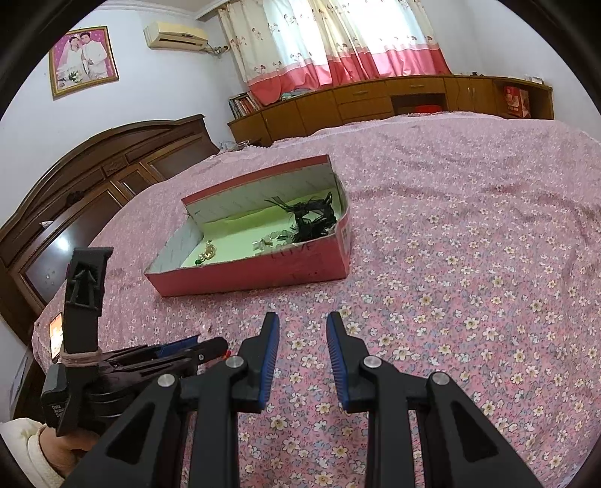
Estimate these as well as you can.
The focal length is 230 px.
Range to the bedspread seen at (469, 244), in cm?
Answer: 18.2
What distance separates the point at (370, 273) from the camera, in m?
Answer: 0.215
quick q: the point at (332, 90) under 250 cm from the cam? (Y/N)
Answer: Y
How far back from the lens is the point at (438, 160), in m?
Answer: 0.329
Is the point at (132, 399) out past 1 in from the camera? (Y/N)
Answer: Y
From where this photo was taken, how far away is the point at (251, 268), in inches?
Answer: 8.9
